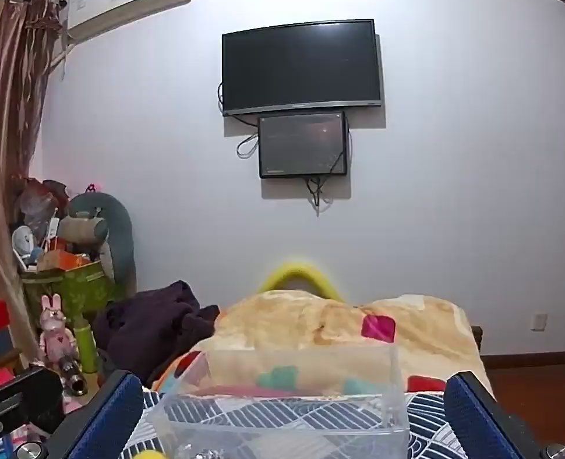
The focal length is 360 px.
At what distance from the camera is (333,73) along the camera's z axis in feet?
4.968

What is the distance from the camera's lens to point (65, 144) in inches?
76.66

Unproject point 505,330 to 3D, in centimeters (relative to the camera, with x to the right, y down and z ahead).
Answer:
(114.4, 48.3, 153.1)

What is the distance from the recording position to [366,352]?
415 millimetres

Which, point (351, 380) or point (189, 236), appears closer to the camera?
point (351, 380)

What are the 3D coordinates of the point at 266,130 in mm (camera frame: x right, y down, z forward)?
(-74, -456, 1607)

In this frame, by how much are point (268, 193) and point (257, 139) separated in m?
0.270

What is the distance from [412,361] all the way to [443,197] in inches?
41.19

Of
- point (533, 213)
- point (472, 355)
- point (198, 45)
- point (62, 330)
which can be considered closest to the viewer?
point (472, 355)

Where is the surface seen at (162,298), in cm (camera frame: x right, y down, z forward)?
(-33.5, 18.6, 95.5)

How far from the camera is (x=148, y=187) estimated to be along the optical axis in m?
1.849

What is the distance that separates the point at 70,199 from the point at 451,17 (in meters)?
2.330

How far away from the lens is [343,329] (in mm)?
842

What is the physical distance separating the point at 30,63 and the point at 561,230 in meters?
3.186

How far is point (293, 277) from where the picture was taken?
1.710 metres

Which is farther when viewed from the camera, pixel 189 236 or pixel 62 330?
pixel 189 236

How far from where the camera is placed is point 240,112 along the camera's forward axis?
162.7 cm

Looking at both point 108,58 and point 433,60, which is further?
point 108,58

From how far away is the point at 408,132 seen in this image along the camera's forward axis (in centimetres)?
154.5

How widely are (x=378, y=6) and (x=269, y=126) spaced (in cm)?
83.4

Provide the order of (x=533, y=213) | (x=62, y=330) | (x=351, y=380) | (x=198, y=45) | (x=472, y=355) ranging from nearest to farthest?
(x=351, y=380) → (x=472, y=355) → (x=62, y=330) → (x=533, y=213) → (x=198, y=45)

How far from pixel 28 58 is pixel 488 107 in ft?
8.600

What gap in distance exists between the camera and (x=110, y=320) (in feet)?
3.255
